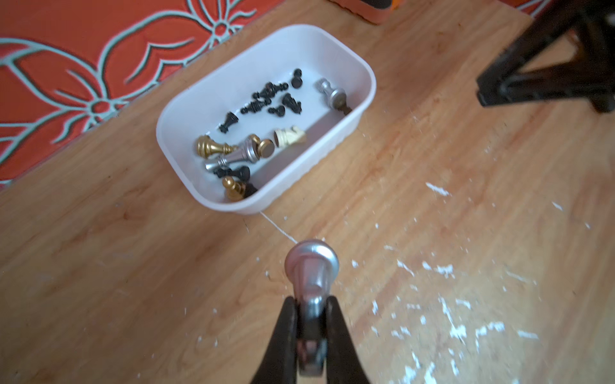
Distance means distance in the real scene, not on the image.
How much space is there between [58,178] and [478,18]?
70.7 centimetres

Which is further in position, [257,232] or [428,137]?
[428,137]

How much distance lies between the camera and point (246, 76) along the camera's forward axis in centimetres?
29.8

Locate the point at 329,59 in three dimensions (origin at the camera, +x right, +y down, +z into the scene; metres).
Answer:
(0.026, -0.167, 0.305)

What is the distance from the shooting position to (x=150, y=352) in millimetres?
221

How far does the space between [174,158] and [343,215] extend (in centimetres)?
19.8

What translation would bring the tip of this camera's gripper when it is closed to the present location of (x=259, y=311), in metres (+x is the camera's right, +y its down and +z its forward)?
(-0.055, 0.076, 0.136)

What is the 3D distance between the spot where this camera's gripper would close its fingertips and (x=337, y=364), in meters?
0.035

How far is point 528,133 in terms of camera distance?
0.297 meters

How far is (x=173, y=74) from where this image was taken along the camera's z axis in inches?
15.09

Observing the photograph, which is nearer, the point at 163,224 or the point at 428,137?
the point at 163,224

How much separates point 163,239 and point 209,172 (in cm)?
9.3

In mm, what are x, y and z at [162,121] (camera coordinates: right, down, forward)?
(-168, -68, 244)

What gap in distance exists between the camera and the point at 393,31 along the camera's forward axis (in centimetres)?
37.8

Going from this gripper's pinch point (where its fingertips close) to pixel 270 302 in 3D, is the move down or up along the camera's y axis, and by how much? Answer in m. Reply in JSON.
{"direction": "down", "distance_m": 0.069}

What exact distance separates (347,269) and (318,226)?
0.056 m

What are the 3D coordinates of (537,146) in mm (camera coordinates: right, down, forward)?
(305, -49, 290)

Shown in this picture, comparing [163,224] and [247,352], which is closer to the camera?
[247,352]

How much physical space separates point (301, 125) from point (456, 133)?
0.218 meters

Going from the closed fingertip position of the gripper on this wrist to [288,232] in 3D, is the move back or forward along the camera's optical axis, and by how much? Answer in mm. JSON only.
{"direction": "forward", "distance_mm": 165}

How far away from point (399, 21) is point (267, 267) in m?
0.441

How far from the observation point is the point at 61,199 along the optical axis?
28.6cm

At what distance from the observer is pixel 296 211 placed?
0.884 feet

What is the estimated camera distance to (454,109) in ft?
1.037

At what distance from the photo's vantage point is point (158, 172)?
29.6cm
